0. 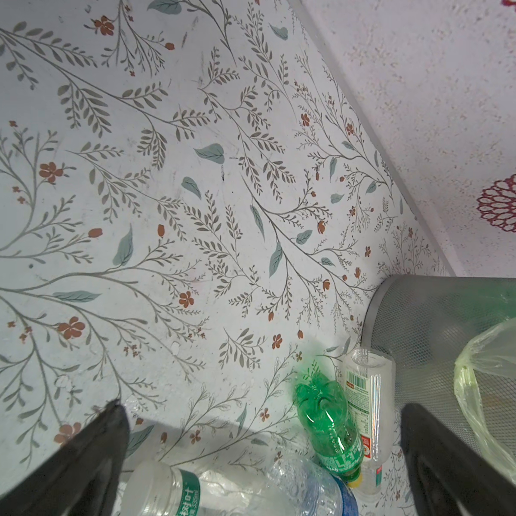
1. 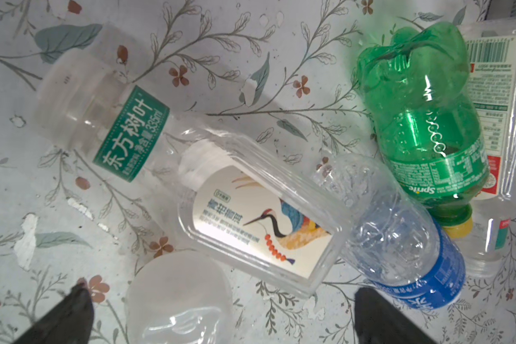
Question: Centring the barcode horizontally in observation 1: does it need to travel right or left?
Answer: Left.

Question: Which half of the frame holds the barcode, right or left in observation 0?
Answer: Right.

